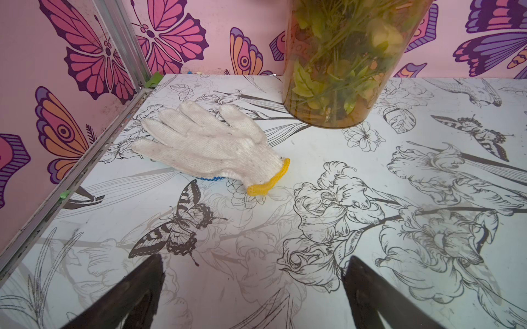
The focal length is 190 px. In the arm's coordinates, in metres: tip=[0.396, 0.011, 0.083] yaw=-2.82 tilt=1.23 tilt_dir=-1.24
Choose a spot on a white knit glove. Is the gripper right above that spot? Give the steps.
White knit glove: at (210, 147)
Spot straight below the gripper: (256, 295)
Offset right in the picture: about -0.059 m
Offset up in the picture: about 0.148 m
Picture right, in the arm's axes = (cos(yaw), sin(yaw)) = (cos(-2.82), sin(-2.82)) = (-0.949, -0.316)
Picture up, in the arm's axes = (-sin(yaw), cos(yaw)) = (0.316, -0.949)
Move = offset right * picture right + offset up * picture up = -0.059 * (-0.949, -0.316) + 0.148 * (0.316, -0.949) = (0.103, -0.122) m
New position = tip + move = (0.396, 0.011) + (0.103, -0.122) = (0.499, -0.111) m
Length of the move = sqrt(0.103^2 + (-0.122)^2) = 0.160 m
Lined up (within 0.02 m)? 0.160 >= 0.02, so no
